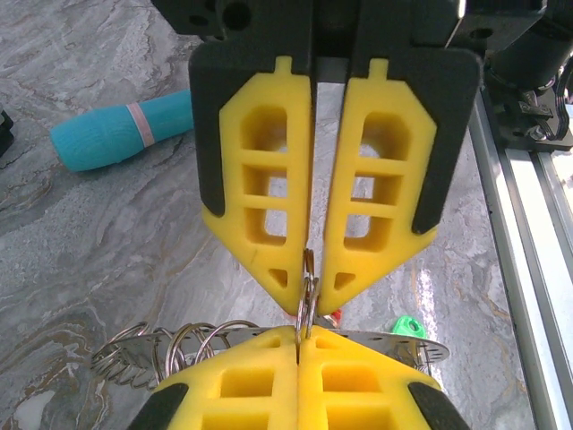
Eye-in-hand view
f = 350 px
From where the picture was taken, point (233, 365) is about 7.1 cm away.
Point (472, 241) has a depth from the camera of 27.1 cm.
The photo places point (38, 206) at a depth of 27.7 cm.
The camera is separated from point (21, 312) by 23.2 cm.
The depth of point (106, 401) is 20.5 cm.
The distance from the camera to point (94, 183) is 29.2 cm.
